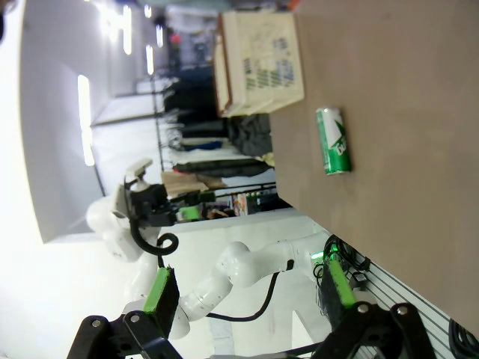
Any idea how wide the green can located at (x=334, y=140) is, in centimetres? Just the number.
5.0

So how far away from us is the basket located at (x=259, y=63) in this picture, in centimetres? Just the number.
64.1

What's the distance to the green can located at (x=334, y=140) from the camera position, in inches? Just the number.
19.3

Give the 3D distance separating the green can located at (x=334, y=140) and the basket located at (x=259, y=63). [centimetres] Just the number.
29.8

